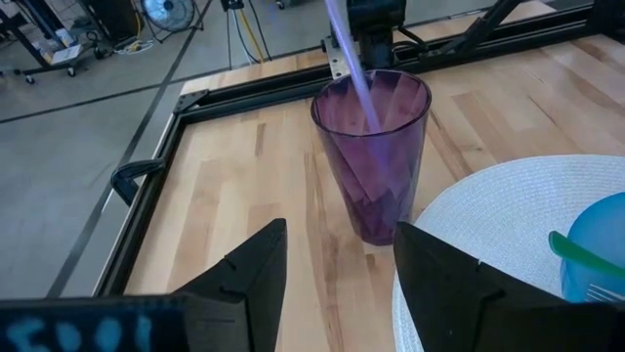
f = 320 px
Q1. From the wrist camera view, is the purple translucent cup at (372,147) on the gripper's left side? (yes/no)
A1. No.

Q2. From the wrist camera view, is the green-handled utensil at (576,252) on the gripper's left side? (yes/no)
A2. No.

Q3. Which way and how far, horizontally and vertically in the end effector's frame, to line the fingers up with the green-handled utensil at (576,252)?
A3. 16.8cm right; 6.5cm down.

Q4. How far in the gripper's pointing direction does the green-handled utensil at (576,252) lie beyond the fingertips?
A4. Roughly 8.8cm.

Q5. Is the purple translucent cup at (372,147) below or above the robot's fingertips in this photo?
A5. Above.

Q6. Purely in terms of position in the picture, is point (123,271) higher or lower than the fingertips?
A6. Lower.

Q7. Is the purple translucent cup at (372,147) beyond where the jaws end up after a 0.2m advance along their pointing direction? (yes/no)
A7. No.

